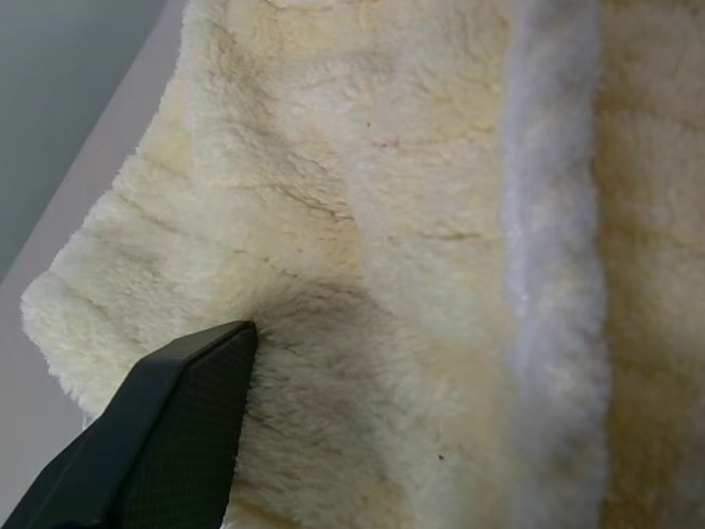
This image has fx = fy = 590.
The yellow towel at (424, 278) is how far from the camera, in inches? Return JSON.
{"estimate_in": 3.1}
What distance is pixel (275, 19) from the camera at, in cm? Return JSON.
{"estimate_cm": 10.6}
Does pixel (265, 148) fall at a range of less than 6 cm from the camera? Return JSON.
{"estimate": false}
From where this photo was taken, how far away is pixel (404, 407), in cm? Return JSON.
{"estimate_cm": 8.0}
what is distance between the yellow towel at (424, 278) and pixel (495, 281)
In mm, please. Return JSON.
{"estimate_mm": 12}
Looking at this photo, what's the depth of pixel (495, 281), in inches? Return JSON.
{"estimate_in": 2.7}
